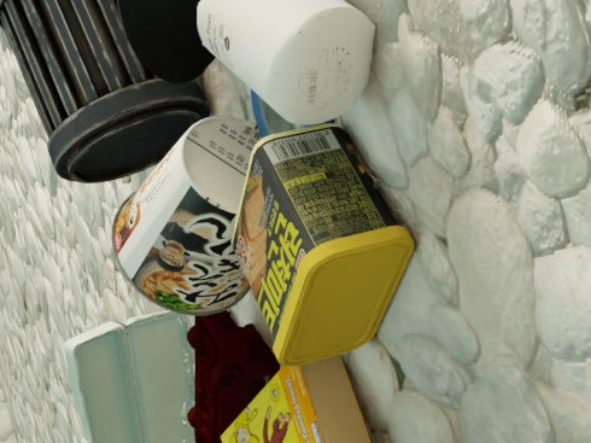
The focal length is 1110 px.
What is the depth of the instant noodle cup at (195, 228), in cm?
84.1
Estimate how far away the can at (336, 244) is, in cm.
72.4
